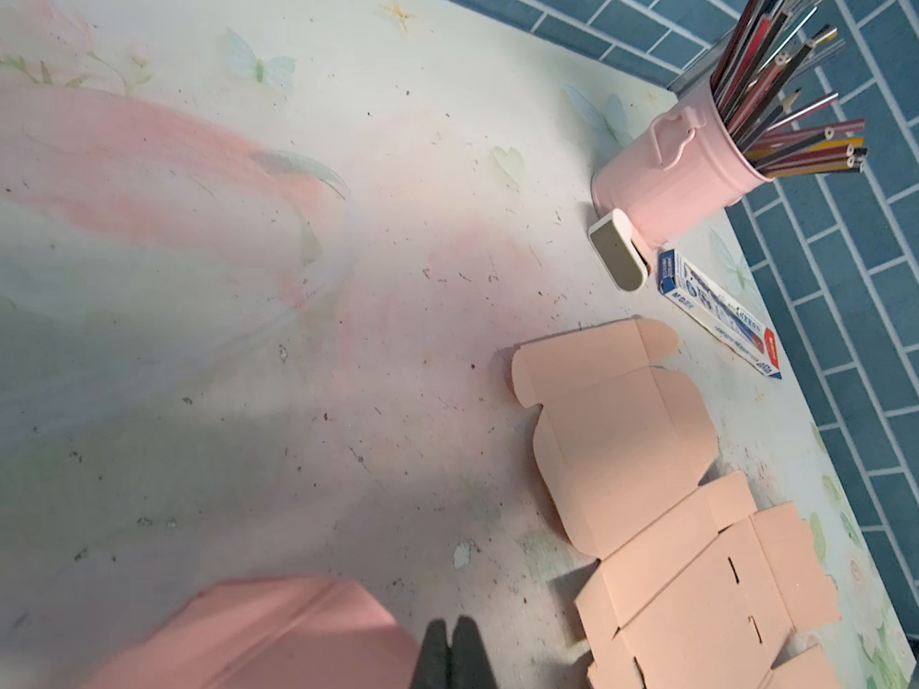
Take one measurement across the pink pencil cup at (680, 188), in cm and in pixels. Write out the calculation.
True size ≈ 8.6 cm
Opposite edges: (643, 133), (702, 220)
Size in pixels = √((702 − 643)² + (220 − 133)²) = 105 px
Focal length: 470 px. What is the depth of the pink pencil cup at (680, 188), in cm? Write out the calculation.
Depth = focal length × true size / size in pixels = 470 × 8.6 / 105 = 38.5 cm
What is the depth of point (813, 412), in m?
0.632
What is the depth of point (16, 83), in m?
0.209
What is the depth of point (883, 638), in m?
0.502
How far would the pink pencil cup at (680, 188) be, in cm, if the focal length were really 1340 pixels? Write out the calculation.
Depth = focal length × true size / size in pixels = 1340 × 8.6 / 105 = 109.8 cm
